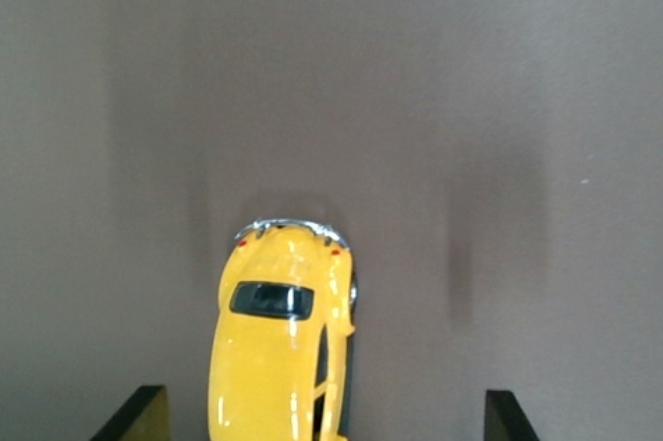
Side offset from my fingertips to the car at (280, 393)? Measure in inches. left by 0.6
